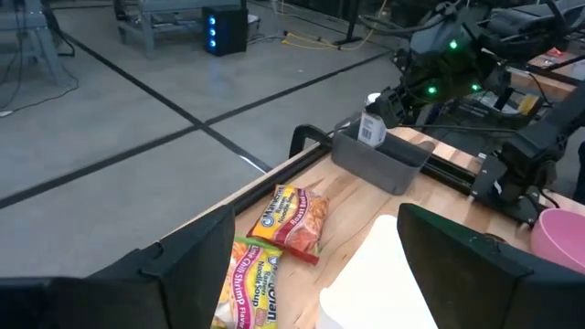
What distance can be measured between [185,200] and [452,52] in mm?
1607

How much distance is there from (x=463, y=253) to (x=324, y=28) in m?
6.076

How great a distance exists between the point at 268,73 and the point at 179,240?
142.20 inches

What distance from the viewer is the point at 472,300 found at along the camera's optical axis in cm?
7.0

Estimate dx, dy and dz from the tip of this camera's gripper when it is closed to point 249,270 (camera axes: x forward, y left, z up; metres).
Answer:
(0.285, 0.069, -0.119)

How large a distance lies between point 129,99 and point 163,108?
339 mm

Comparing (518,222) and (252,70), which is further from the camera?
(252,70)

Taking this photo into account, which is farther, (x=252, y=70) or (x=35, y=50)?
(x=252, y=70)

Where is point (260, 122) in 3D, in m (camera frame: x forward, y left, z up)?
(2.560, 0.289, 0.393)

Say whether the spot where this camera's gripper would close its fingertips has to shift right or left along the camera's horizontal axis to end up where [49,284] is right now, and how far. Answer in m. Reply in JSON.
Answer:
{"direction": "left", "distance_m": 0.039}

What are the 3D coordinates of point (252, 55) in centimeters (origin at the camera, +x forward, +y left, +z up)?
(391.2, 55.3, 148.7)

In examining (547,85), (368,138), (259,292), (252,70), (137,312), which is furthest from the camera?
(252,70)

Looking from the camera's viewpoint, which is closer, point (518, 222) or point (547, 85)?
point (518, 222)

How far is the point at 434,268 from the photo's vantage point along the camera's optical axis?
0.085 meters

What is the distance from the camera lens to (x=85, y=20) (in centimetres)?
412.1

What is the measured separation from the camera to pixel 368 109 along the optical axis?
0.566 m

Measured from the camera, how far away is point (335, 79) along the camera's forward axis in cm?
362.8

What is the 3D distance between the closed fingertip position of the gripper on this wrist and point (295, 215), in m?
0.375

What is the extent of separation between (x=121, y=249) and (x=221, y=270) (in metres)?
1.582

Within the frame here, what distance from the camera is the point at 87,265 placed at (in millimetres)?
1318

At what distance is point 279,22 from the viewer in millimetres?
5447

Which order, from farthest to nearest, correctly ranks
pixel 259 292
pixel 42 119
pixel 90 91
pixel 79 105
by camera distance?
pixel 90 91
pixel 79 105
pixel 42 119
pixel 259 292

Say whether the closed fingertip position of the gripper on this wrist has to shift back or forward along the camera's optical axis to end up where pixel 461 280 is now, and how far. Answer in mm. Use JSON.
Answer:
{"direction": "back", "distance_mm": 36}

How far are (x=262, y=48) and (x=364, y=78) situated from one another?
1507mm

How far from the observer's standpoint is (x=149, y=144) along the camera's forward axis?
82.43 inches

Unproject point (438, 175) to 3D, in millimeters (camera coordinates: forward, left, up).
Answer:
(682, -333, -20)

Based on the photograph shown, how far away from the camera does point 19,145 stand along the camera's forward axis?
6.237ft
